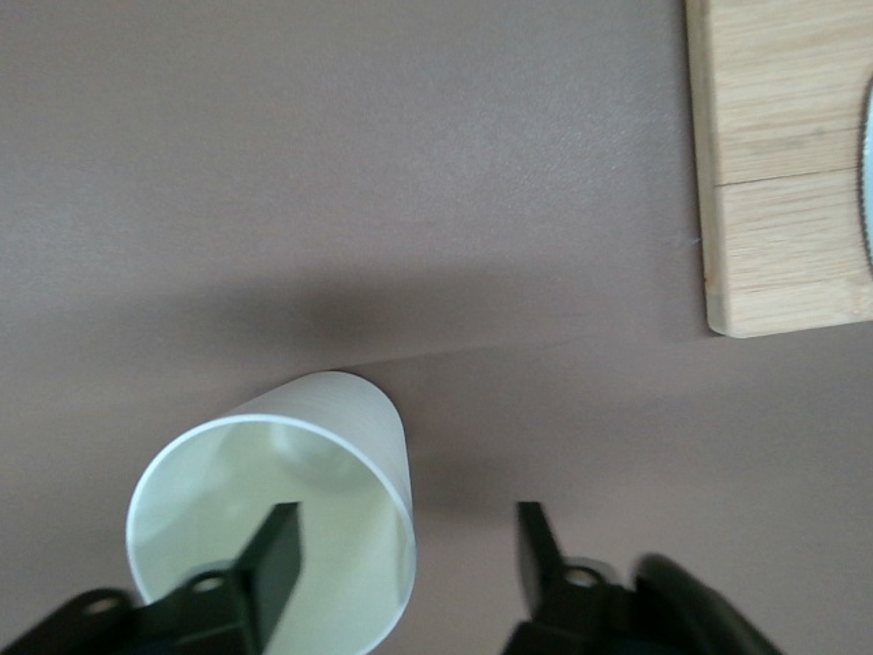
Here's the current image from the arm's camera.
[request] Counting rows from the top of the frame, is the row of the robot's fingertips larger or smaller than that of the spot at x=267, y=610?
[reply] The row number is smaller for the robot's fingertips.
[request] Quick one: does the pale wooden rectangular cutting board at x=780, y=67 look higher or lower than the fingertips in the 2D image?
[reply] The pale wooden rectangular cutting board at x=780, y=67 is higher in the 2D image.
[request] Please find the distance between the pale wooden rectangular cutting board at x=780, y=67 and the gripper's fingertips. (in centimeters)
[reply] My estimate: 19.2cm.
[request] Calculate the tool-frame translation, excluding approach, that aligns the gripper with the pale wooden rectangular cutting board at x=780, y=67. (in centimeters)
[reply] It's 12.4cm right and 14.5cm up.
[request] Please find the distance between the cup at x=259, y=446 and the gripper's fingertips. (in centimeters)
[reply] My estimate: 7.0cm.
